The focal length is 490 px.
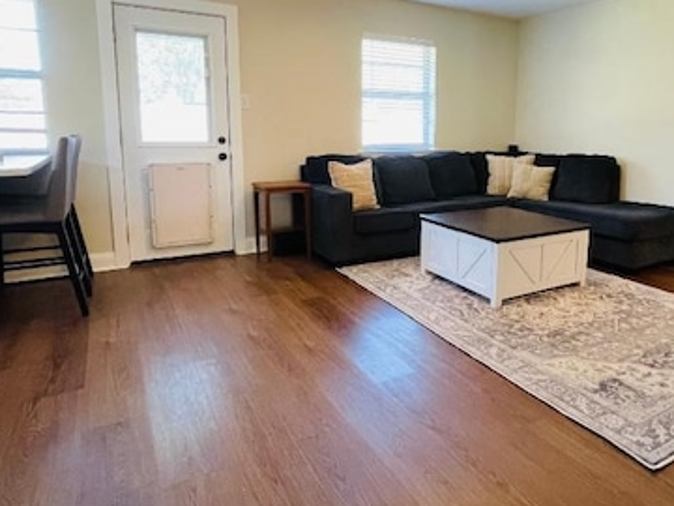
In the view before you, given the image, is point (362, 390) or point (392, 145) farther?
point (392, 145)

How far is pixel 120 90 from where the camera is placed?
161 inches

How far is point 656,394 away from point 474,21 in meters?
4.55

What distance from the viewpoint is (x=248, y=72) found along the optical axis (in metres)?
4.38

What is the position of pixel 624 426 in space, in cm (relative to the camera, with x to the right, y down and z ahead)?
(115, 68, 184)

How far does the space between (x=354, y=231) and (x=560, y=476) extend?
2.70 metres

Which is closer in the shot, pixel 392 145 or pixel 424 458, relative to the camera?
pixel 424 458

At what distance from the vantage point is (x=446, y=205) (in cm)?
445

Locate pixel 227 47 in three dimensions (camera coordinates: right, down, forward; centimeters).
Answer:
(-90, -178, 426)

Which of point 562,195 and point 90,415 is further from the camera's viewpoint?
point 562,195

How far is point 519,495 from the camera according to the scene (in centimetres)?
160

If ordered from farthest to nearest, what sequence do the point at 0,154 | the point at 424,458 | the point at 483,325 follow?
1. the point at 0,154
2. the point at 483,325
3. the point at 424,458

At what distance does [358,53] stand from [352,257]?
2.08 m

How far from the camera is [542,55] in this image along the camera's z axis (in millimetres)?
5100

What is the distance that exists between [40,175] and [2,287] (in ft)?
2.76

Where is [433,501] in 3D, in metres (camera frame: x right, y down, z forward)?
(0.33, 0.78, 1.62)

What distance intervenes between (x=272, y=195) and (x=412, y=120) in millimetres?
1762

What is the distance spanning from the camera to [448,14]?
16.5 ft

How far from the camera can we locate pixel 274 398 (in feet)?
7.53

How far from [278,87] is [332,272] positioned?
180cm

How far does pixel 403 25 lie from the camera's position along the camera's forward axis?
4841 mm

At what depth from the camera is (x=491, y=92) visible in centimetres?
546

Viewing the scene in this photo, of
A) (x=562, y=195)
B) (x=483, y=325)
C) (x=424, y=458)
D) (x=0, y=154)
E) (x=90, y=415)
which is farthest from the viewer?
(x=562, y=195)
